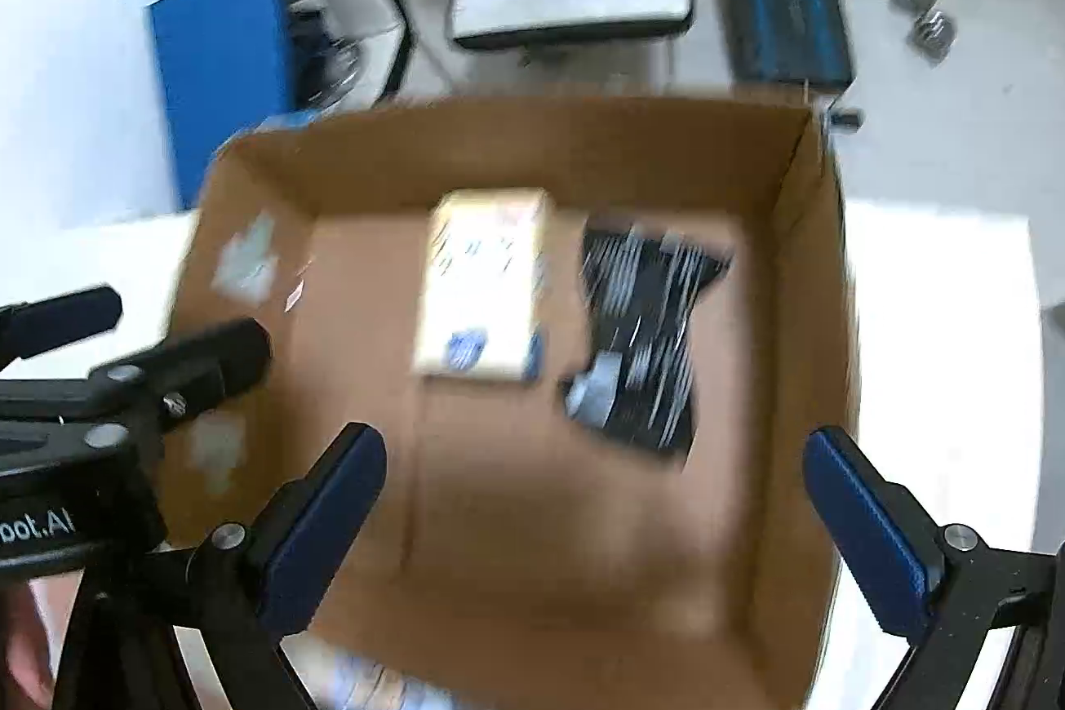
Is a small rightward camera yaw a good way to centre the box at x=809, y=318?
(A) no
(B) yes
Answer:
B
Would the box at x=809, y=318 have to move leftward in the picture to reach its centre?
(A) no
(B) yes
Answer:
B
